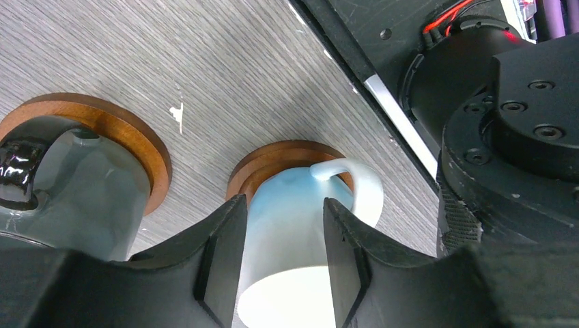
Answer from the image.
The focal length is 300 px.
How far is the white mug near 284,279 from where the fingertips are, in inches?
1.6 in.
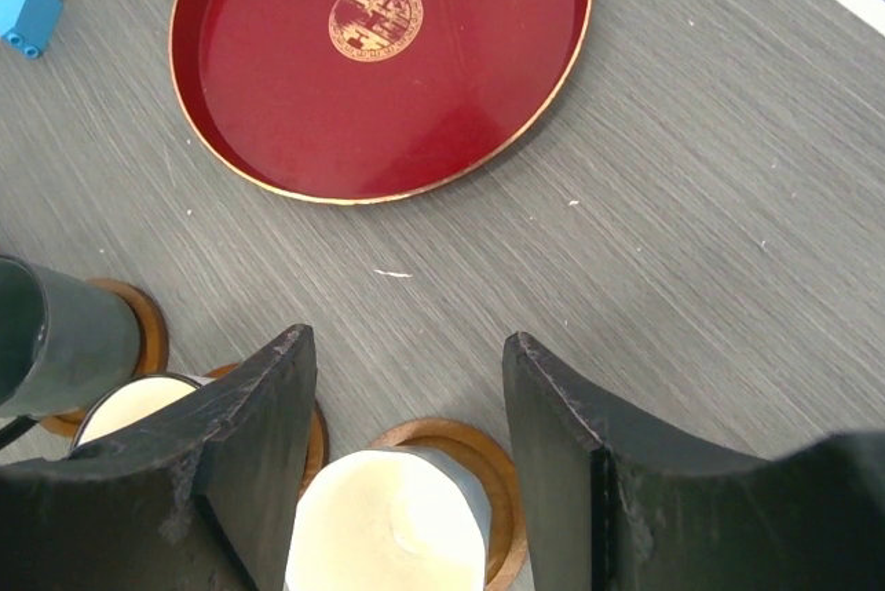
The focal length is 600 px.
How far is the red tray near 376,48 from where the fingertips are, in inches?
13.0 in.
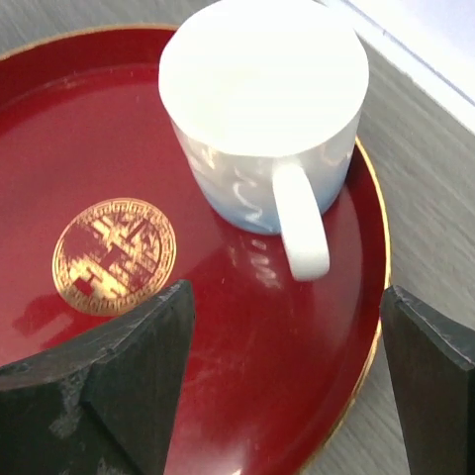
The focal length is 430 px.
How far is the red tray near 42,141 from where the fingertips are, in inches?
8.6 in.
